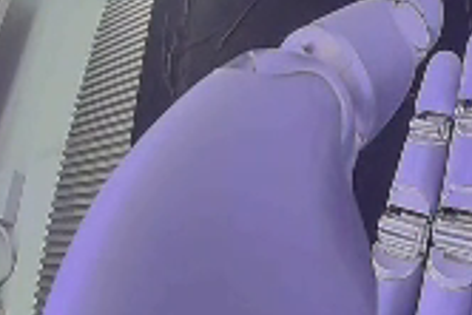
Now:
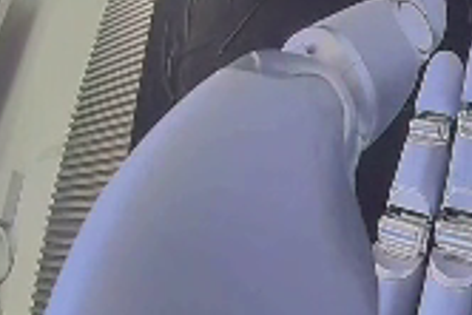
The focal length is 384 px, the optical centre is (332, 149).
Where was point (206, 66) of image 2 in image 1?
[205, 62]
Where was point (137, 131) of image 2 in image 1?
[137, 129]
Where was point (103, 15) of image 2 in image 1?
[102, 14]
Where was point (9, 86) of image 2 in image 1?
[9, 87]
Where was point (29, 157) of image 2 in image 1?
[30, 156]
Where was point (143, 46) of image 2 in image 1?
[143, 43]
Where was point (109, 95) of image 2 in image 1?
[109, 92]
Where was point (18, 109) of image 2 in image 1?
[18, 109]
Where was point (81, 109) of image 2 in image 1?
[81, 107]
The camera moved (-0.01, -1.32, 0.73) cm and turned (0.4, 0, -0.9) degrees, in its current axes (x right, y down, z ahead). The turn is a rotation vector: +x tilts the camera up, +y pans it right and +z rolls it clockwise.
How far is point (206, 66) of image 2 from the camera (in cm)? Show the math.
In image 1: (205, 62)
Lens distortion: too large to triangulate
Depth by eye ≈ 101.8 cm
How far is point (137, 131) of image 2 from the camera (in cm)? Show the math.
In image 1: (137, 129)
Lens distortion: too large to triangulate
Depth by eye ≈ 105.7 cm
